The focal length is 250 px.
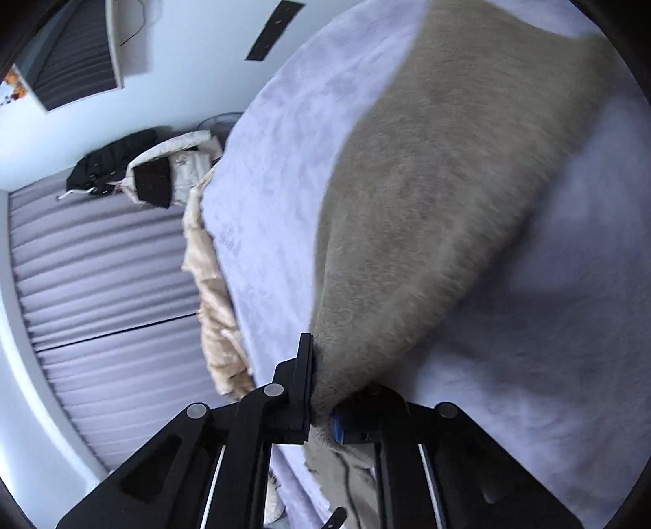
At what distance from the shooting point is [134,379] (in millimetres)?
1400

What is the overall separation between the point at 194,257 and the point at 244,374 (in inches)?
14.19

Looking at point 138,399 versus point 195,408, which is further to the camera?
point 138,399

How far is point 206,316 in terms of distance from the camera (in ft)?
2.183

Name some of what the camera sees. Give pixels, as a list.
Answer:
- outstretched sleeve [447,203]
- pleated grey curtain [101,285]
- black garment [109,162]

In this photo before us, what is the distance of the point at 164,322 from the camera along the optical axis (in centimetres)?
158.6

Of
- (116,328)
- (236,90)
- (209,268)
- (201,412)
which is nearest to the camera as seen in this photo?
(201,412)

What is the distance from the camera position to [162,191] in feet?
3.538

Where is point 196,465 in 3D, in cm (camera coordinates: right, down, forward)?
(-3.3, 5.1, 4.7)

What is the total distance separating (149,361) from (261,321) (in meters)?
1.674

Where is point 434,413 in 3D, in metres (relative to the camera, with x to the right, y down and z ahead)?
(0.037, 0.044, 0.067)

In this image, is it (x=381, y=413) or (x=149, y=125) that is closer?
(x=381, y=413)

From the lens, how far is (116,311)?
4.389ft

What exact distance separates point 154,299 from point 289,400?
73.69 inches

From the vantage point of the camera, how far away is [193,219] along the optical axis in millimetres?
638

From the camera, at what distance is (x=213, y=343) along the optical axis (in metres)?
0.644

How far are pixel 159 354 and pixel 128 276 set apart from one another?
24.46 inches

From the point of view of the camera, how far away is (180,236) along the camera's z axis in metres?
1.582
